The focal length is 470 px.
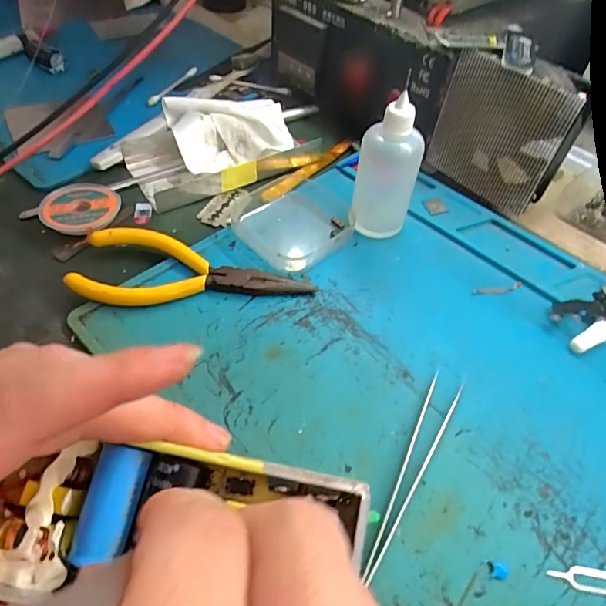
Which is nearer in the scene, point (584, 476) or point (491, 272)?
point (584, 476)

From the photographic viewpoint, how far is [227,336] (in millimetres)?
246

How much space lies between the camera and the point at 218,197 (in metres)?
0.317

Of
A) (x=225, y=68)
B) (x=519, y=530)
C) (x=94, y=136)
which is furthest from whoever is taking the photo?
(x=225, y=68)

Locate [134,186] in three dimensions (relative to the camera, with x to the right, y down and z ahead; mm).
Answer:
(-114, -78, 321)

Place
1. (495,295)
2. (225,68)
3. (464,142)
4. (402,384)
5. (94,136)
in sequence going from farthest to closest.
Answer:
(225,68) → (94,136) → (464,142) → (495,295) → (402,384)

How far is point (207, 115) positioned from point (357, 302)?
18.1 cm

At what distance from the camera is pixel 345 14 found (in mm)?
323

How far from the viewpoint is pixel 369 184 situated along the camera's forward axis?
0.912 ft

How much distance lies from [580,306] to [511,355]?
0.190ft

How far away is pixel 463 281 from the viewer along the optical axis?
27.8cm

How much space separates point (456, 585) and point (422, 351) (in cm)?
10.5

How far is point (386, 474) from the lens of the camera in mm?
200

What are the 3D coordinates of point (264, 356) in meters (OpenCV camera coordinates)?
(-0.019, 0.027, 0.239)

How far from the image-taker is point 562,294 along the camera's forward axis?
0.897 ft

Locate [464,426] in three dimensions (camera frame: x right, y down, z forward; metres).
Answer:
(0.074, 0.057, 0.219)

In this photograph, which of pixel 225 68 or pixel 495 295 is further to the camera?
pixel 225 68

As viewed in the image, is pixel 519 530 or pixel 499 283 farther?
pixel 499 283

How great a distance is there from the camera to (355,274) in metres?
0.277

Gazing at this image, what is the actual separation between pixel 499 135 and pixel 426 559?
0.249m

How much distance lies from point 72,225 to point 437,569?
25.8 cm

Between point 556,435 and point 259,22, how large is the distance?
1.485 ft

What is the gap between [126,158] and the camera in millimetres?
331
